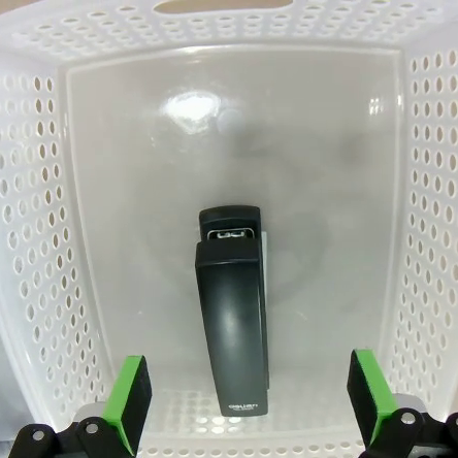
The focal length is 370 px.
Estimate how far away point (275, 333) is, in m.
0.225
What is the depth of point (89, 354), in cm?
21.3
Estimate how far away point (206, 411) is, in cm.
24.6
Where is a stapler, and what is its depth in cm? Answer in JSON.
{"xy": [234, 311], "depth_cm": 16.9}
